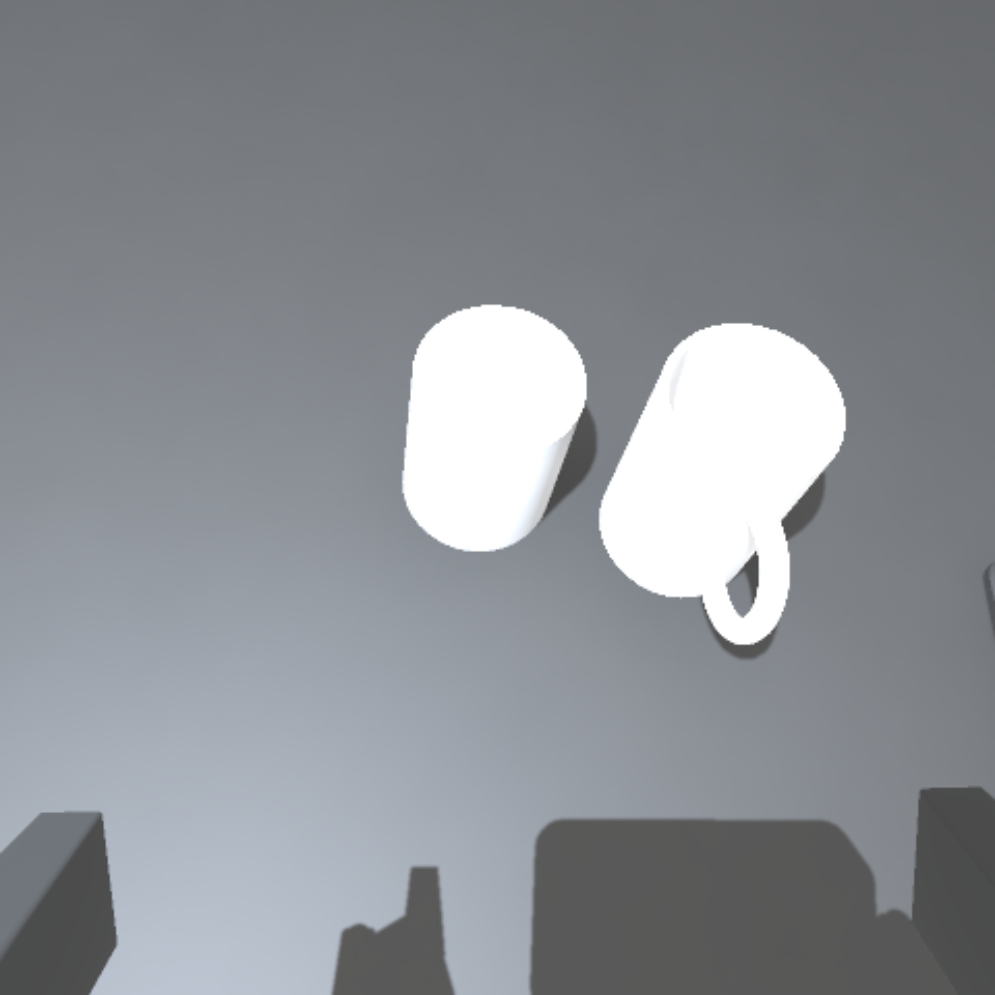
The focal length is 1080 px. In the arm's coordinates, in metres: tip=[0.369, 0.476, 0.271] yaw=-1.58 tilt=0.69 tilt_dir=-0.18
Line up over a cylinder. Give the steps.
Cylinder: pixel (490, 425)
Spot straight below the gripper: (403, 980)
Offset right in the picture ≈ 0.024 m
Offset up in the picture ≈ 0.172 m
Picture right, in the arm's axes = (cos(yaw), sin(yaw)) = (cos(-1.58), sin(-1.58)) = (-0.009, -1.000)
Picture up, in the arm's axes = (-sin(yaw), cos(yaw)) = (1.000, -0.009)
Move = offset right · picture right + offset up · picture up = 0.024 · (-0.009, -1.000) + 0.172 · (1.000, -0.009) = (0.172, -0.026) m
New position = tip + move = (0.369, 0.476) + (0.172, -0.026) = (0.541, 0.450) m
Distance to move = √(0.172² + (-0.026)²) = 0.174 m
Lined up already (within 0.02 m)? 0.174 ≥ 0.02, so no
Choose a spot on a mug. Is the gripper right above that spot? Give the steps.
Mug: pixel (707, 508)
Spot straight below the gripper: (403, 980)
Offset right in the picture ≈ 0.101 m
Offset up in the picture ≈ 0.145 m
Picture right, in the arm's axes = (cos(yaw), sin(yaw)) = (cos(-1.58), sin(-1.58)) = (-0.009, -1.000)
Picture up, in the arm's axes = (-sin(yaw), cos(yaw)) = (1.000, -0.009)
Move = offset right · picture right + offset up · picture up = 0.101 · (-0.009, -1.000) + 0.145 · (1.000, -0.009) = (0.144, -0.102) m
New position = tip + move = (0.369, 0.476) + (0.144, -0.102) = (0.513, 0.374) m
Distance to move = √(0.144² + (-0.102)²) = 0.176 m
Lined up (within 0.02 m)? 0.176 ≥ 0.02, so no
